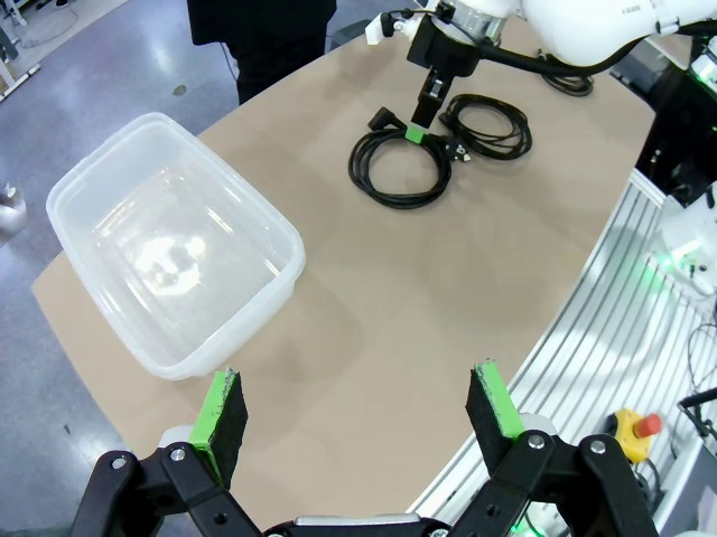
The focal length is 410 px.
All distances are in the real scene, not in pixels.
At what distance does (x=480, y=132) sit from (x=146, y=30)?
2.656m

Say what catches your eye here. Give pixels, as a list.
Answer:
- clear plastic bin (168, 242)

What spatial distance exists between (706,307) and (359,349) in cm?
83.5

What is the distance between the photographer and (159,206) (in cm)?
53.6

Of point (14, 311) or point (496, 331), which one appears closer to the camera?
point (496, 331)

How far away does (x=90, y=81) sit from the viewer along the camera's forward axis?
1934 millimetres

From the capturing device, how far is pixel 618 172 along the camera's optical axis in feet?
2.108

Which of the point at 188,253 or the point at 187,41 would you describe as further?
the point at 187,41

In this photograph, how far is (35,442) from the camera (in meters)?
1.132

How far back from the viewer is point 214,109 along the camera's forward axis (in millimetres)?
1827

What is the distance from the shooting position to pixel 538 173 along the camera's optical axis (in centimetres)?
61.9

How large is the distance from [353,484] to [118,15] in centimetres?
344.2

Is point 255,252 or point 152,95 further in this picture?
point 152,95

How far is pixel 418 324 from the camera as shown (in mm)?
503

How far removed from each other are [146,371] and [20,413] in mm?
1385

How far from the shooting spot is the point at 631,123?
0.712 metres

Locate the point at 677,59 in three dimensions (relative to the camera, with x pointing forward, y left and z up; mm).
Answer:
(937, -1106, 748)

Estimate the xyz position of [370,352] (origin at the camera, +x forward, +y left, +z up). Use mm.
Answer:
(484, -15, -93)
